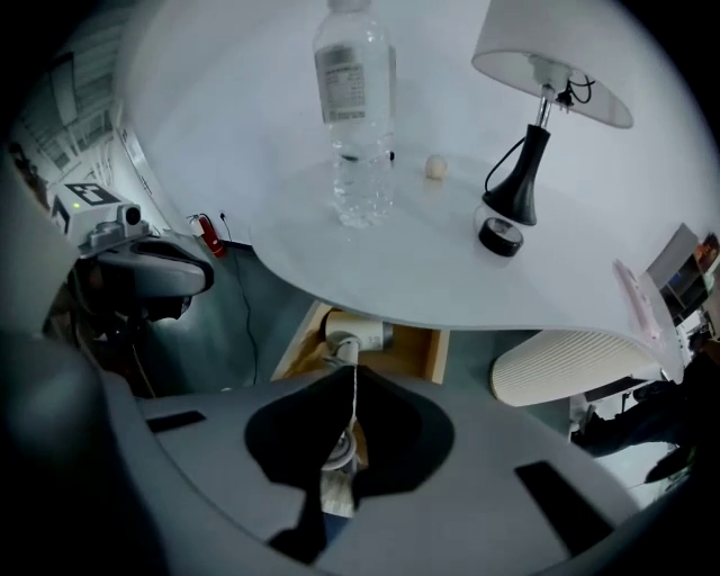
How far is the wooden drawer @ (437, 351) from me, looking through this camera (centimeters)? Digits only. 22.7
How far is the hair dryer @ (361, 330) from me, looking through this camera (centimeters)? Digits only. 28.3
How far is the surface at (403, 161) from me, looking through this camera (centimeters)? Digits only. 36.6
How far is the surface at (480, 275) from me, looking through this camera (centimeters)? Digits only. 14.0
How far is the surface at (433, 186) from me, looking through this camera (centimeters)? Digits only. 26.2
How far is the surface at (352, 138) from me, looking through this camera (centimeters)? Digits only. 11.3
